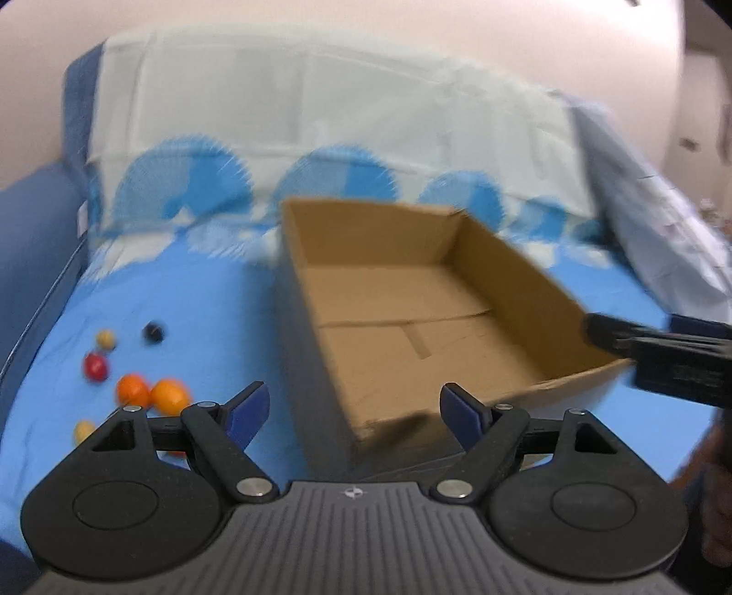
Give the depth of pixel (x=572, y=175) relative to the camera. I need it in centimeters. Around 81.7 centimeters.
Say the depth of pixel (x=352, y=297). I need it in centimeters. 44.0 centimeters.
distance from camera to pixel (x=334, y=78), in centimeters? 54.0 centimeters, roughly.
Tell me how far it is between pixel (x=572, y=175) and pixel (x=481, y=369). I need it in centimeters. Roughly 82.0 centimeters.
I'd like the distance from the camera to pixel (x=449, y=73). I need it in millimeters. It's roughly 603 millimeters from the lens.
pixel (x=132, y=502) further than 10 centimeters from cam nope
